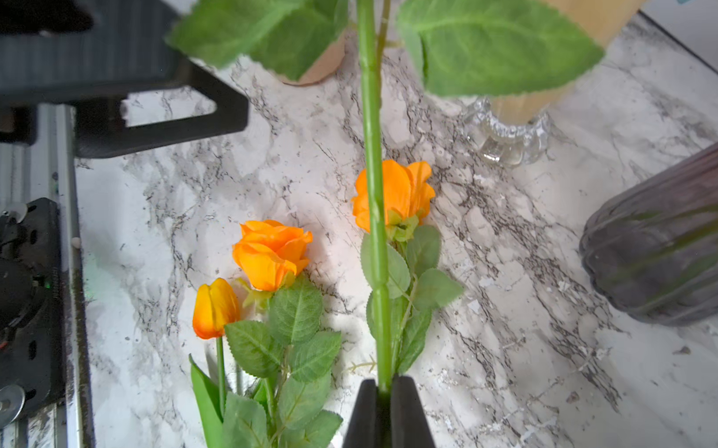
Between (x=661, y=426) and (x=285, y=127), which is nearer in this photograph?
(x=661, y=426)

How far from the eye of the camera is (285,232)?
0.25 meters

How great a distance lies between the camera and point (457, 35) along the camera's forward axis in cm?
6.9

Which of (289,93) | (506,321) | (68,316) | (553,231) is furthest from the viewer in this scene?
(289,93)

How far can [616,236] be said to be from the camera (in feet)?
0.68

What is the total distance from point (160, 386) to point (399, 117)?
13.08 inches

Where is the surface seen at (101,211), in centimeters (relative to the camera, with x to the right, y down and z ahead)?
(-27.5, -1.2, 33.9)

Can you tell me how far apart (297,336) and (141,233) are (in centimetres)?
20.3

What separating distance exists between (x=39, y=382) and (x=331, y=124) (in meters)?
0.34

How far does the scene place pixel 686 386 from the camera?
20.7cm

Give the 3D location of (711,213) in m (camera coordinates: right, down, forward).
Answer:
(0.198, -0.006, 0.153)

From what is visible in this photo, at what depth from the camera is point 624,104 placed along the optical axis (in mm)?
313

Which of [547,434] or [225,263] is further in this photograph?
[225,263]

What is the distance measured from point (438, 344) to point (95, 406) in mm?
291

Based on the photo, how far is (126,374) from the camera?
26.8 cm

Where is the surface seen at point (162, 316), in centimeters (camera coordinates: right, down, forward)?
(-17.9, 8.0, 28.4)

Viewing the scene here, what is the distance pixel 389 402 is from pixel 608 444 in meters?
0.23

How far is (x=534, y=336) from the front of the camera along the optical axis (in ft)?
0.77

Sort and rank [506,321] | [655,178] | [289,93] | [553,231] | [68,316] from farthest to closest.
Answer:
[289,93], [68,316], [553,231], [506,321], [655,178]

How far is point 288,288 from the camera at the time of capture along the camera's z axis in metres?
0.25

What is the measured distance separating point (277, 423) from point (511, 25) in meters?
0.26

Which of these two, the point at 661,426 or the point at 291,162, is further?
the point at 291,162

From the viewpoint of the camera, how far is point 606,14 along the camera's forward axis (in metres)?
0.16
